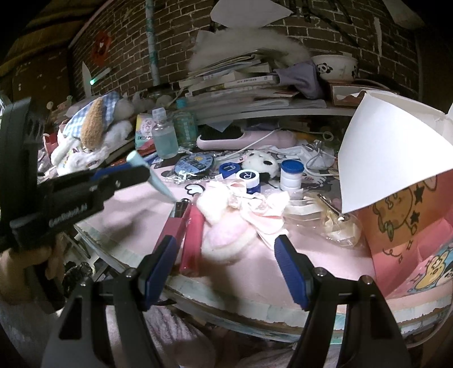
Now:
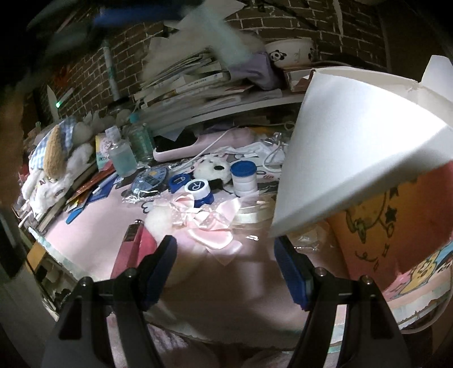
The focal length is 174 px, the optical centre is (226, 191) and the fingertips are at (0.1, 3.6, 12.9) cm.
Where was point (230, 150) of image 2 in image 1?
[273, 149]
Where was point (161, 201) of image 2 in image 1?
[217, 183]
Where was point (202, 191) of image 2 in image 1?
[253, 180]
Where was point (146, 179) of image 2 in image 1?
[192, 163]
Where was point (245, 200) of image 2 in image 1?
[293, 194]
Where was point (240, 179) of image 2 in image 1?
[289, 175]
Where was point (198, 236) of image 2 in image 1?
[252, 219]
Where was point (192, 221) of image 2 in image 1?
[246, 205]
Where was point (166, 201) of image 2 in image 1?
[222, 184]
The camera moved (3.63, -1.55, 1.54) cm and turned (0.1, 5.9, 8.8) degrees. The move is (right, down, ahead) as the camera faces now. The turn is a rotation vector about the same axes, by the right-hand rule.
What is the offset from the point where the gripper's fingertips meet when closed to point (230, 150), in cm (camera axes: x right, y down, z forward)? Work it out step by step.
Same point in image 1: (273, 149)
Lens distortion: too large to triangulate
Estimated depth ≈ 30.2 cm
Right of the camera ≈ 0.8 cm
Down from the camera ≈ -7.3 cm
Offset = (right, down, depth) - fingertips = (0.8, -7.3, 30.2) - (0.1, 3.6, 12.9) = (0.7, -10.9, 17.3) cm
Would the fingertips close on that exact spot? no
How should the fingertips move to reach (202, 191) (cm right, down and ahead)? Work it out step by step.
Same point in image 1: (253, 180)
Lens distortion: small
With the camera's turn undone = (253, 180) rotated by (-0.1, -5.9, -8.8) degrees = (233, 178)
Disparity in x = 233 - 202 = 31 px
Pixels from centre = 233 - 226 = 7 px
Depth = (focal length * move right - pixels from centre * move ahead) / disparity = (174 * 3.63 - 7 * 1.54) / 31 = (631.62 - 10.78) / 31 = 620.84 / 31 = 20.0 cm
Right of the camera = (x - centre x) * depth / focal length = (202 - 226) * 20.0 / 174 = -2.8 cm
Down from the camera = (y - centre y) * depth / focal length = (191 - 191) * 20.0 / 174 = 0.0 cm
Offset = (right, down, depth) - fingertips = (-2.8, 0.0, 20.0) - (0.1, 3.6, 12.9) = (-2.9, -3.6, 7.1) cm
Would the fingertips close on that exact spot? no
